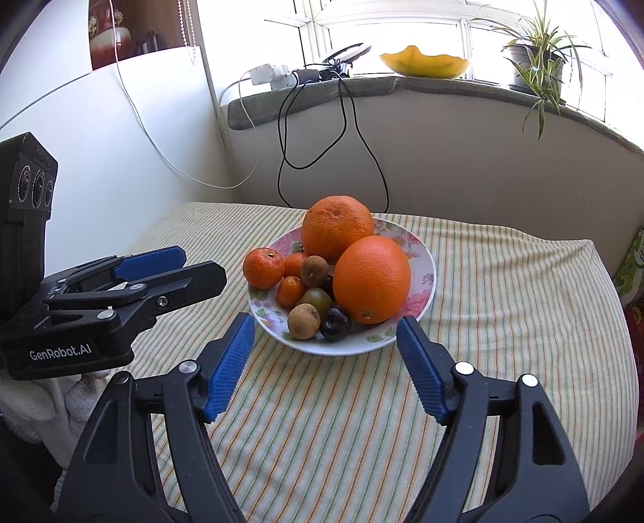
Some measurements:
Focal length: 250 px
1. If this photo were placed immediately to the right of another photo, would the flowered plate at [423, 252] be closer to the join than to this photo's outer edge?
no
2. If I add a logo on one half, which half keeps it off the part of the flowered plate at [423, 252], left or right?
left
